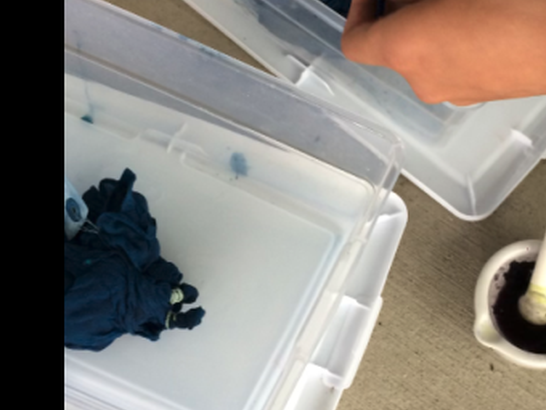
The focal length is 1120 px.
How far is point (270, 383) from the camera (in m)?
0.771
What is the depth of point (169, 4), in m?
0.933
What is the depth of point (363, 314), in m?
0.829
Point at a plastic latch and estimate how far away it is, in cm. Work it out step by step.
Pixel: (347, 341)
Endpoints: (330, 386), (378, 298)
Span in pixels = √((378 − 330)² + (386 − 298)²) = 100 px
Actual span ≈ 7.4 cm
Distance = focal length × actual span ÷ span in pixels = 1120 × 7.4 ÷ 100 = 82.9 cm
